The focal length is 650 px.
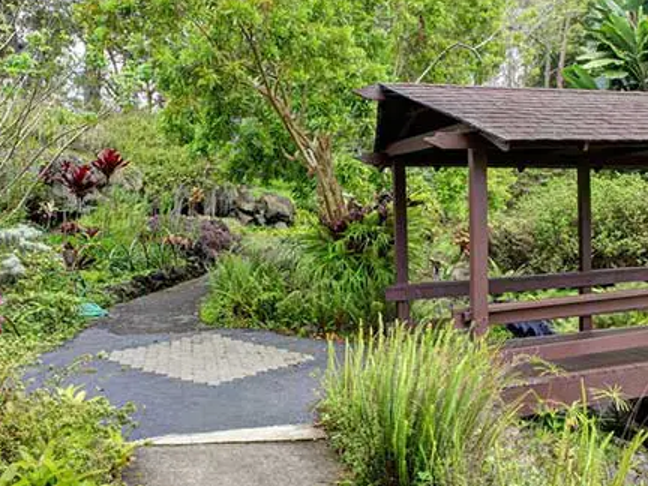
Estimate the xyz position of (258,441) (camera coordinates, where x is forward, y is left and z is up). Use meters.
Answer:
(4.20, 0.42, -1.27)

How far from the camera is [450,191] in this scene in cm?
886

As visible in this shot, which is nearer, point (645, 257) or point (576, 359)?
point (576, 359)

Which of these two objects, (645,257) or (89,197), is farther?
(89,197)

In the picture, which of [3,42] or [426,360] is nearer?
[426,360]

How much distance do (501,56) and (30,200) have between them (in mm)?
8663

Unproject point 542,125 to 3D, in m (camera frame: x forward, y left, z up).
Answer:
(4.84, -1.64, 0.89)

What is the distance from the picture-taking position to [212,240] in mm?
12153

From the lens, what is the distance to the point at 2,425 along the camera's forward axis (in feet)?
10.7

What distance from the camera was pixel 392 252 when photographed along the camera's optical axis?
7.85m

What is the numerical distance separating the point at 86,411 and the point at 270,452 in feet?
3.65

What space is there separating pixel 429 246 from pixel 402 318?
12.5 ft

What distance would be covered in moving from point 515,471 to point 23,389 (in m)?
2.65

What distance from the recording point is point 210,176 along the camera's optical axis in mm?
14422

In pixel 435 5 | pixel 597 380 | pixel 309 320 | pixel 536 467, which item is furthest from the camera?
pixel 435 5

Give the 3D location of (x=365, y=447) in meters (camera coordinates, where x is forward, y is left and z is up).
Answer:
(3.49, -0.22, -1.10)

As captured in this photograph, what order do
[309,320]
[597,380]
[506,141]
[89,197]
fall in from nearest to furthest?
[506,141]
[597,380]
[309,320]
[89,197]

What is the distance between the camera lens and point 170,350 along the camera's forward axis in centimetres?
688

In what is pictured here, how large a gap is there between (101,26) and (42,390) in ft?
17.2

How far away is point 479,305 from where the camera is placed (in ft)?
16.1

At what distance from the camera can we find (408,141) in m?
5.69

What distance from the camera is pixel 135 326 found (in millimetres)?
8052

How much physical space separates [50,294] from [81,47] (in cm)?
1035
